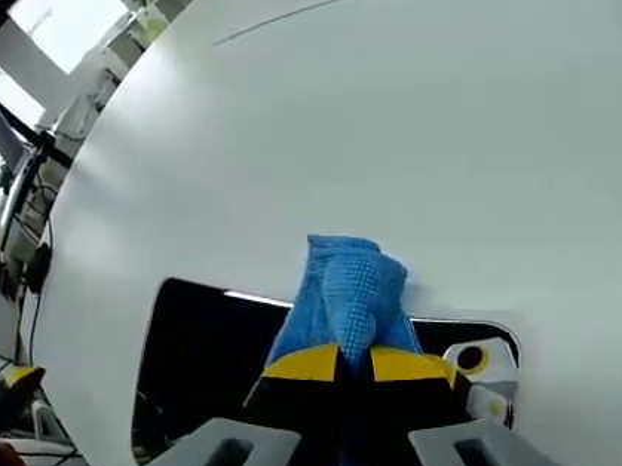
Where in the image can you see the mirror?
[208,343]

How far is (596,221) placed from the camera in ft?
0.335

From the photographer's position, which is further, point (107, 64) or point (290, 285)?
point (107, 64)

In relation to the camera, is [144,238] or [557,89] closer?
[557,89]

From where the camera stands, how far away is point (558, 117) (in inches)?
5.04

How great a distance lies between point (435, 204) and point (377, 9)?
23.0 centimetres

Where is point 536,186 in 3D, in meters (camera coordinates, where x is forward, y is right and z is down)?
(0.124, 0.111, -0.021)

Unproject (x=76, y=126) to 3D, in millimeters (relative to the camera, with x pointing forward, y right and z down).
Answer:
(2910, -2965, -1220)

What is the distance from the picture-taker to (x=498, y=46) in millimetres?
165

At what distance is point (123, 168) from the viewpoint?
35.1 cm

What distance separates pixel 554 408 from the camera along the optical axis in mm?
84

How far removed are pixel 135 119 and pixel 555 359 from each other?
1.810 ft

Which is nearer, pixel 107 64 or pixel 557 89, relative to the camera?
pixel 557 89

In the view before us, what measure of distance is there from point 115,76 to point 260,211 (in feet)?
15.643

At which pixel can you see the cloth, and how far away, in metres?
(346, 291), 0.107 metres

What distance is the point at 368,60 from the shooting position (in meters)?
0.216

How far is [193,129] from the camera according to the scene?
0.960 feet

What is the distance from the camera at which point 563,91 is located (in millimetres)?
131

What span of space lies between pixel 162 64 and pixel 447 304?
2.056 ft
